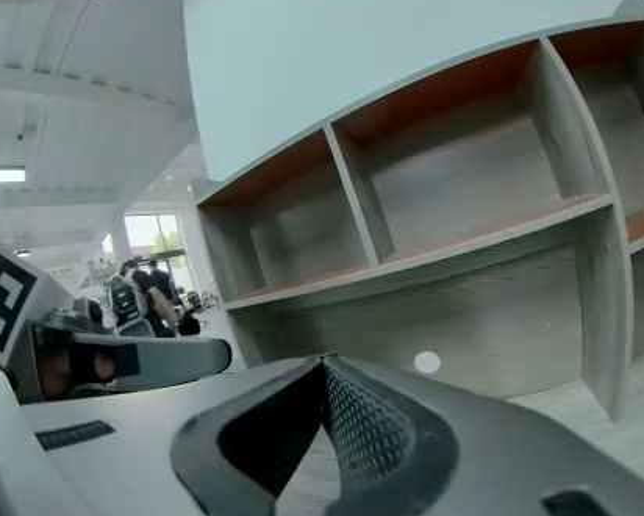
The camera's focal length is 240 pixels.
the spot at pixel column 128, row 166 distance from lens = 93.6 inches.
the spot at pixel column 377, row 341 distance from lens = 18.1 inches.
the spot at pixel column 221, row 143 distance from lens = 21.5 inches.
